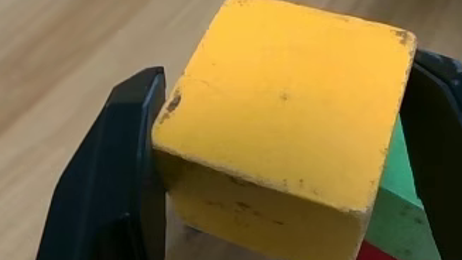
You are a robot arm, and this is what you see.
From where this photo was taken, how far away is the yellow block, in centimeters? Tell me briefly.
Depth: 10 cm.

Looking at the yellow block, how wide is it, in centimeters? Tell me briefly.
I'd say 4 cm.

